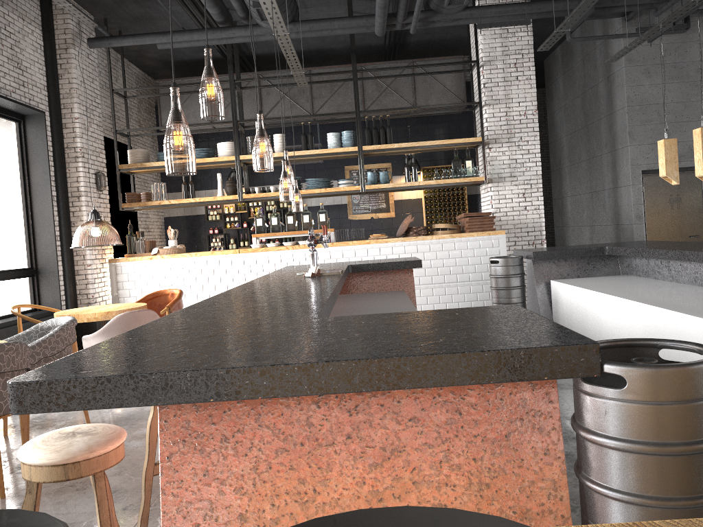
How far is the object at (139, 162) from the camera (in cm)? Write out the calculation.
Edge pixels: (129, 163), (150, 161)
Actual span ≈ 33.7 cm
Apparent span = √((150 − 129)² + (163 − 161)²) = 21 px
Focal length ≈ 610 px
Depth = focal length × actual span / apparent span = 610 × 33.7 / 21 = 978.9 cm
